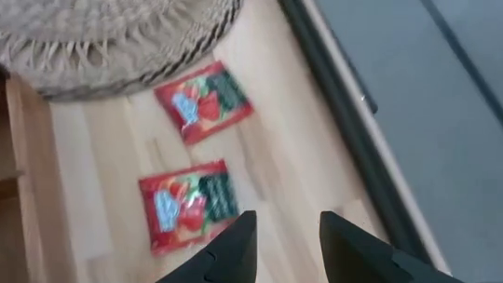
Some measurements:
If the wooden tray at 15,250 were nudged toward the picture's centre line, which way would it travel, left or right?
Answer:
right
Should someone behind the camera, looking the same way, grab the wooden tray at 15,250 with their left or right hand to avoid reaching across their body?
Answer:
left
